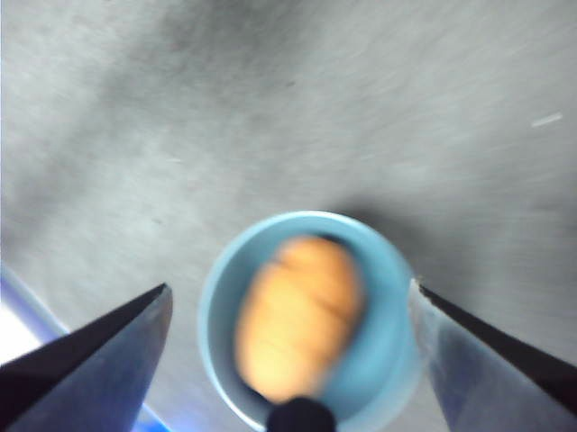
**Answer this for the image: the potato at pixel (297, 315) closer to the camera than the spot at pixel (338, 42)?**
yep

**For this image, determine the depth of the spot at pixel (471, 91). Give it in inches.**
It's roughly 10 in from the lens.

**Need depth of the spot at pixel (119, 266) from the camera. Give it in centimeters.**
Around 33 cm.

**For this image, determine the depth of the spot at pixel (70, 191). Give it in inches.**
14 in or so.

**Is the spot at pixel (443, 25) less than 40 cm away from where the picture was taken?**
yep

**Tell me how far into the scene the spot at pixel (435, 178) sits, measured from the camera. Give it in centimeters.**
It's 26 cm away.

